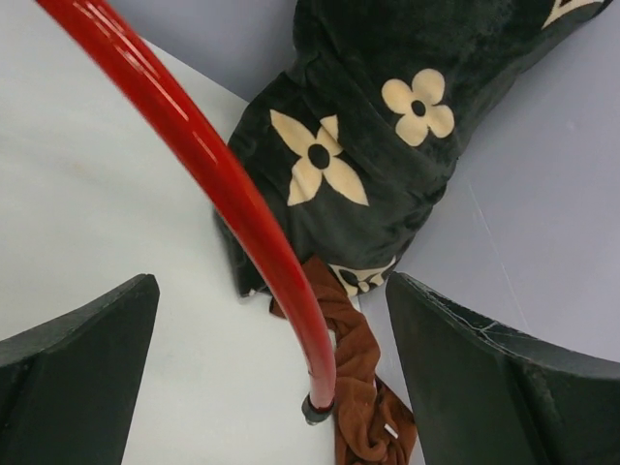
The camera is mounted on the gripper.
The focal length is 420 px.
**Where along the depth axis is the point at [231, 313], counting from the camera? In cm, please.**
roughly 51.8 centimeters

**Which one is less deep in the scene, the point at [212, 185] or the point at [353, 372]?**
the point at [212, 185]

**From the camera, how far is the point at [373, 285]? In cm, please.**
roughly 72.7 centimeters

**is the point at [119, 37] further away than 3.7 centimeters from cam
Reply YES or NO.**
YES

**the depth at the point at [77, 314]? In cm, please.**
roughly 10.0 centimeters

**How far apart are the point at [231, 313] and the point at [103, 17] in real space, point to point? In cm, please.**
roughly 45.7 centimeters

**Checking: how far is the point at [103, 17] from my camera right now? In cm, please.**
roughly 8.9 centimeters

